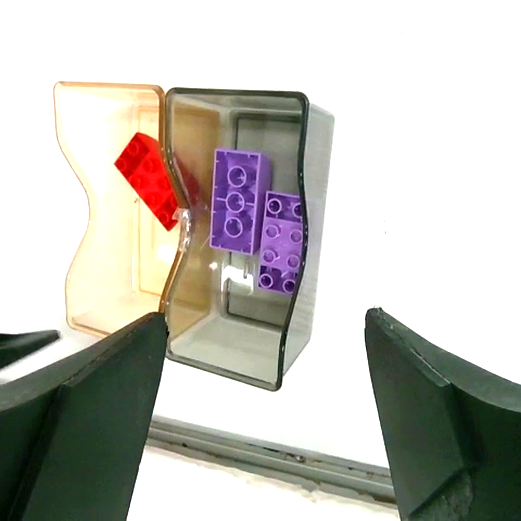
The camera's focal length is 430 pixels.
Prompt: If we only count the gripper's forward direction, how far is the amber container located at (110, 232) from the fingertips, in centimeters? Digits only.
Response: 13.9

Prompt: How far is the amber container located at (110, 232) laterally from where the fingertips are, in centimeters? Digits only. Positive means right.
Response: -11.9

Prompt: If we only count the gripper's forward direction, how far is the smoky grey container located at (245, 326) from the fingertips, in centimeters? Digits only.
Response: 8.5

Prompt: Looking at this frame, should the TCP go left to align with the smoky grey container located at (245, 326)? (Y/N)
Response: Y

